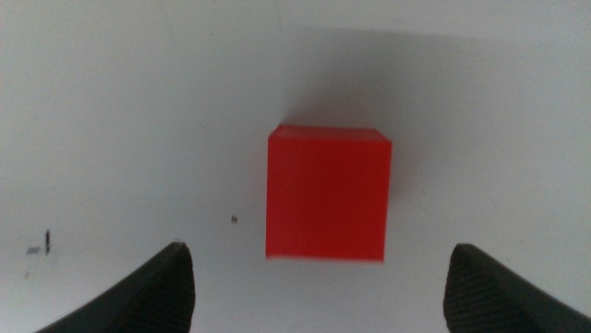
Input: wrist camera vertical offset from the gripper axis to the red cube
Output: up by 1.4 cm
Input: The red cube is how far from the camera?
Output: 16.7 cm
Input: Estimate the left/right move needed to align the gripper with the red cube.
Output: right by 0.7 cm
